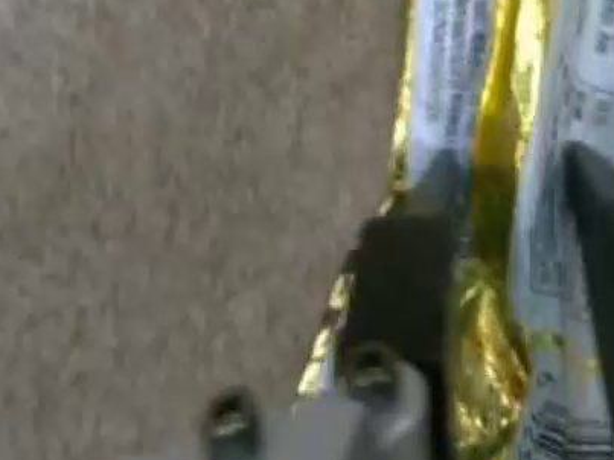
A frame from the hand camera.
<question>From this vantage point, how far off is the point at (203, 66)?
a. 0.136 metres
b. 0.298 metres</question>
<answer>a</answer>
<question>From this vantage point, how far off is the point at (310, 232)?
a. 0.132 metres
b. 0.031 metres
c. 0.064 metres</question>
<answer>a</answer>
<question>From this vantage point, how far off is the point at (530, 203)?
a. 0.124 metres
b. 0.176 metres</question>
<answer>a</answer>
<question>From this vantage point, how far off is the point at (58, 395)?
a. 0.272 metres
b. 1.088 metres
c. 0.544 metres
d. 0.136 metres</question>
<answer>d</answer>
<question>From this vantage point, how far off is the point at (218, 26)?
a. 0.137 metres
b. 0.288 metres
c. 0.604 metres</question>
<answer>a</answer>
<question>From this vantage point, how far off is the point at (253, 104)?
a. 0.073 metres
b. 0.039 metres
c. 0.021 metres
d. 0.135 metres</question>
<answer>d</answer>
